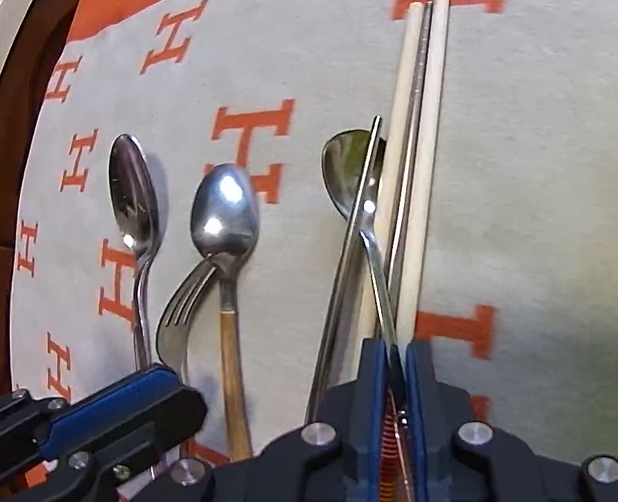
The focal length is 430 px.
In this image, the depth of the metal chopstick near <354, 242> is roughly 137 mm.
In the depth comparison of the spot at pixel <483, 409> and the spot at pixel <248, 246>, the closer one is the spot at pixel <483, 409>.
The estimated depth of the spot at pixel <446, 291> from the camera is 124 mm.
Checking the fork near <181, 311> against the spot at pixel <326, 349>, the one with less depth is the spot at pixel <326, 349>.
